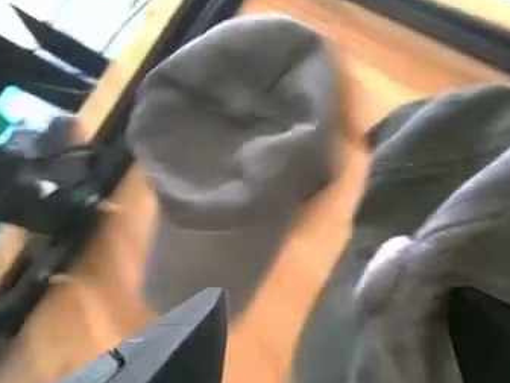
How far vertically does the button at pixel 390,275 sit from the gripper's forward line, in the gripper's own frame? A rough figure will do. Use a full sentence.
Looking through the wrist camera, the vertical separation between the gripper's forward line and the button at pixel 390,275 is 1 cm up.
